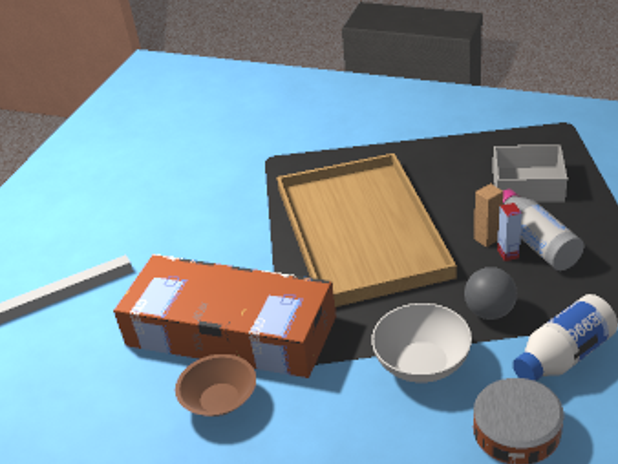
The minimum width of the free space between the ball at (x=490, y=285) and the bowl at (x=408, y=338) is 1.1 in.
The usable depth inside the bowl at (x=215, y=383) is 0.9 in.
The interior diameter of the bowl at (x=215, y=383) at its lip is 2.8 in.
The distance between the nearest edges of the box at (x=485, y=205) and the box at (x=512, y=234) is 0.5 in.
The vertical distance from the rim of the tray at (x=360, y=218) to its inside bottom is 0.6 in.
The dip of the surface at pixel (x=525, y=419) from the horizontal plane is 0 degrees.
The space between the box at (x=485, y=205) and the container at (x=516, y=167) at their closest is 2.3 in.
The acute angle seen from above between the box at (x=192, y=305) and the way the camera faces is 67 degrees.
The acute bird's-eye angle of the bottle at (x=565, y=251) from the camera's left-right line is 64 degrees.
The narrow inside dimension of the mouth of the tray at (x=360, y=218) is 6.0 in.
